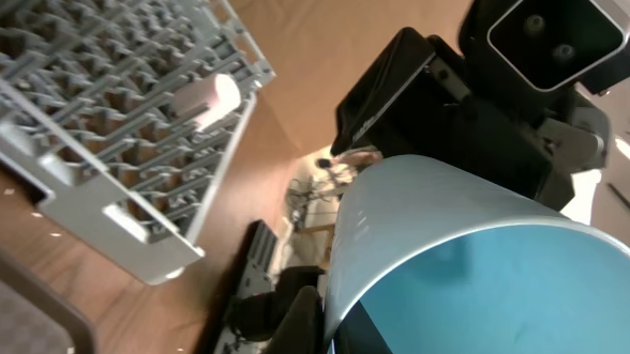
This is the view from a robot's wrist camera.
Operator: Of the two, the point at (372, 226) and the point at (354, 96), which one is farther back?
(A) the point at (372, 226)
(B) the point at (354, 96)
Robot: B
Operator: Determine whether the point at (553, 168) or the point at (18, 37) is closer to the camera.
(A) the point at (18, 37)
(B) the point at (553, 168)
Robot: B
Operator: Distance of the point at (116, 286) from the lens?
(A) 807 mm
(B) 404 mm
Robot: B
